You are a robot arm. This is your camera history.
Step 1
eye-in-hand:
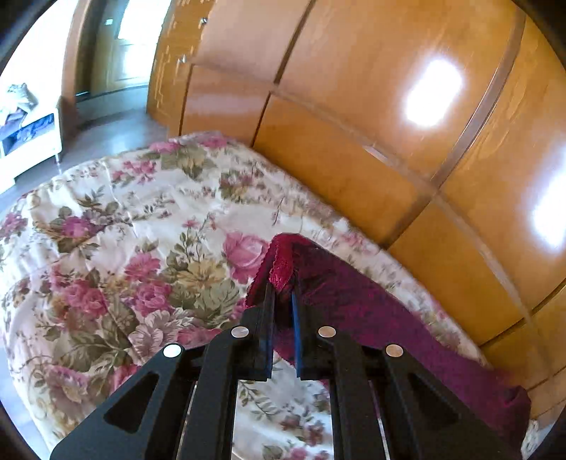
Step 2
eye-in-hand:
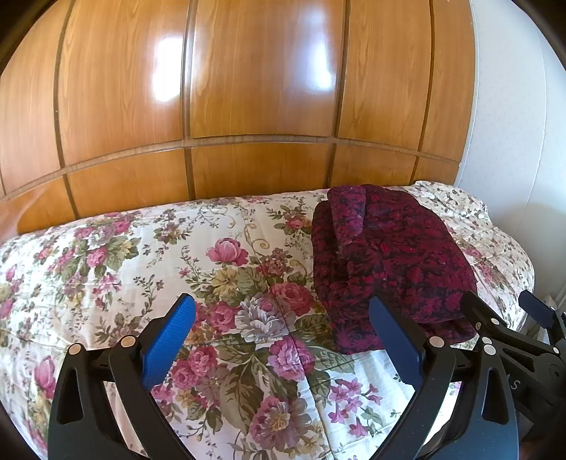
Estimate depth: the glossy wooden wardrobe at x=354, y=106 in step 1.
33.7 cm
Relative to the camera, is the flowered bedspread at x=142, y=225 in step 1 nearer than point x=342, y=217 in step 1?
Yes
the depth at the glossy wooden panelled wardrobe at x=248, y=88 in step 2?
41.5 cm
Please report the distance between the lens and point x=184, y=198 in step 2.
51.9 cm
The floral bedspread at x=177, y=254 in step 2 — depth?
31.7 cm
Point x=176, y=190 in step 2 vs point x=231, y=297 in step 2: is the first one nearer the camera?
No
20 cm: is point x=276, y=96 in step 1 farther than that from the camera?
Yes
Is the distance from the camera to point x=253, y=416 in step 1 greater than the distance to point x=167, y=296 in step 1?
No
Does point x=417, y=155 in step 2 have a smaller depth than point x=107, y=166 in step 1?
No
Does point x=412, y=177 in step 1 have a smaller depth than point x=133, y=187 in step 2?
Yes
